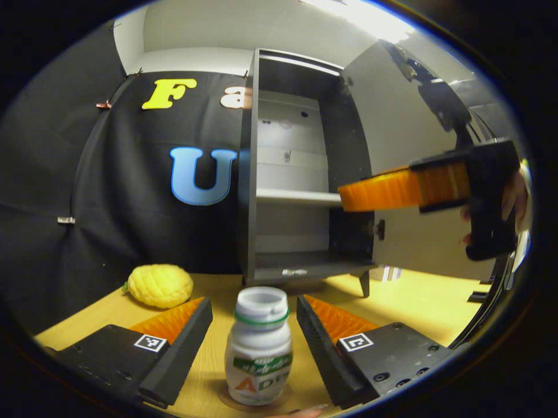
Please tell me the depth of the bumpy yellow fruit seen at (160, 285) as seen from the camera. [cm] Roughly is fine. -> About 36 cm.
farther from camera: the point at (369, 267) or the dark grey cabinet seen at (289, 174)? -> The dark grey cabinet seen at (289, 174) is more distant.
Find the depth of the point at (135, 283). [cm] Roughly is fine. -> Looks like 36 cm.
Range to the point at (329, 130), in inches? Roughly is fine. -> Approximately 29 in.
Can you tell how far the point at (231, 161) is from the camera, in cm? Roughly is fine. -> Somewhere near 81 cm.
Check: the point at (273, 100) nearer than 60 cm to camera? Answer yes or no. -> no
